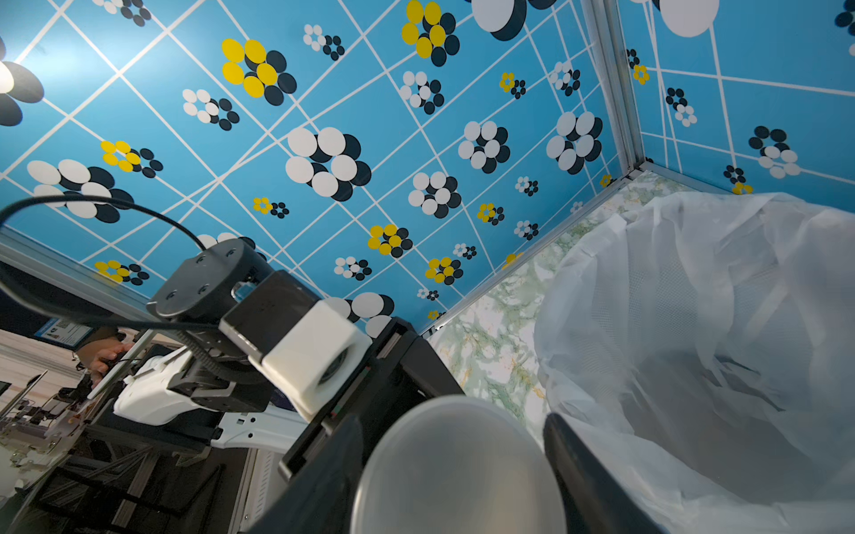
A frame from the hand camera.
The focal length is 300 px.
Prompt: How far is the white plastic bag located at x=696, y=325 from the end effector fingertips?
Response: My estimate: 40.6 cm.

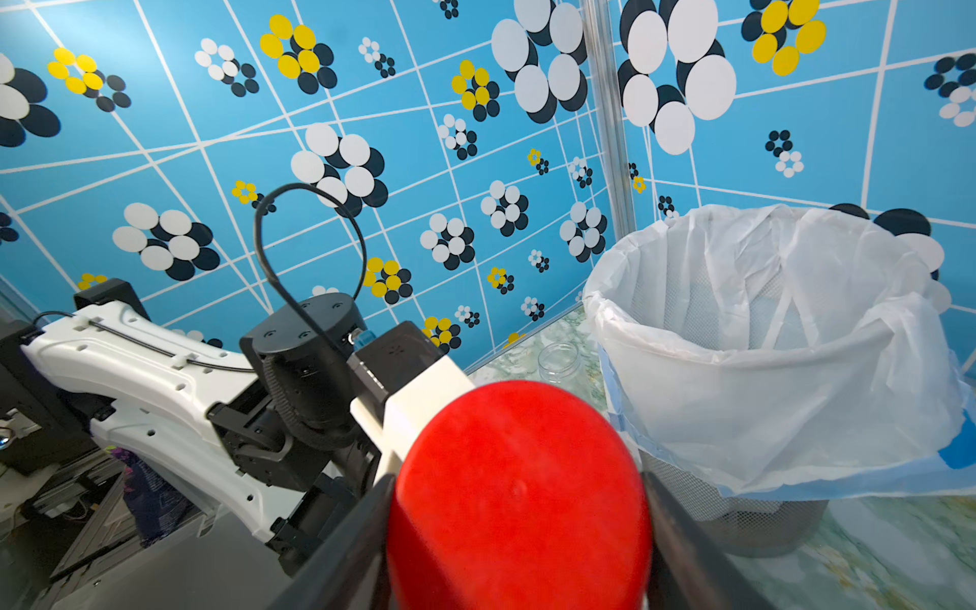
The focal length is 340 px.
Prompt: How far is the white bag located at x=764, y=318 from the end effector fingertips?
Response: My estimate: 41.2 cm.

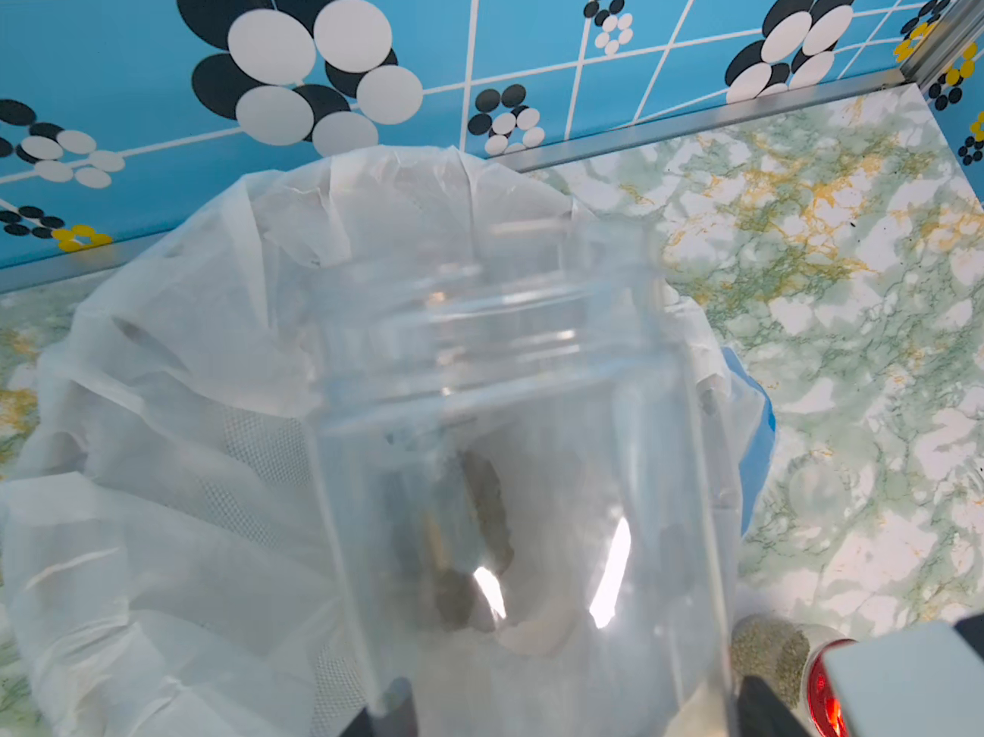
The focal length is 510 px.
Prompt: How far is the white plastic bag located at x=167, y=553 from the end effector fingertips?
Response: My estimate: 14.9 cm.

